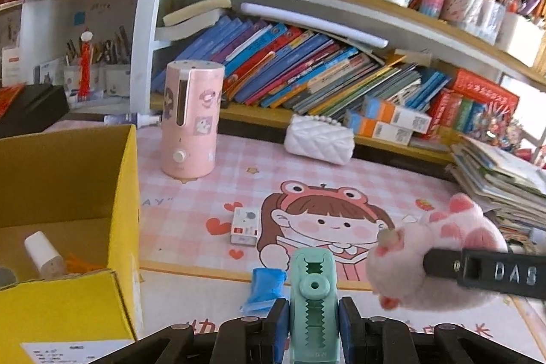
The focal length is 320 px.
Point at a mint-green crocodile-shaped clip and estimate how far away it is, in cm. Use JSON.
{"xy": [315, 309], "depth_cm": 12.5}
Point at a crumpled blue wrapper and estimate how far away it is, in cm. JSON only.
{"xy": [262, 288], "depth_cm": 28.7}
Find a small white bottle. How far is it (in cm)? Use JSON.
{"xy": [42, 249], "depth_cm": 20.9}
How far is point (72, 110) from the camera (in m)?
0.551
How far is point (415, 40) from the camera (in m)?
0.691
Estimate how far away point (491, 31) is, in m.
0.488
